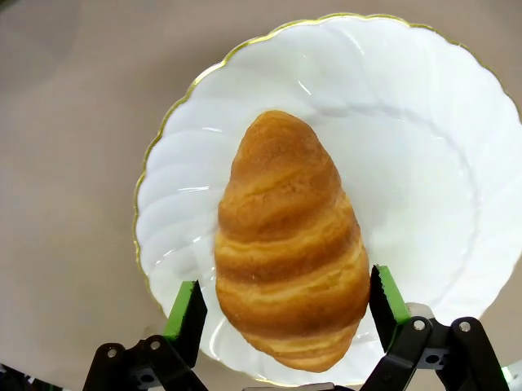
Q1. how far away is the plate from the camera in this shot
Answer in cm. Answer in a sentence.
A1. Measured from the camera, the plate is 12.5 cm away.

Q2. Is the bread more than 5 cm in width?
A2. Yep.

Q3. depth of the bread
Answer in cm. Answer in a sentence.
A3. The camera depth at the bread is 10.6 cm.

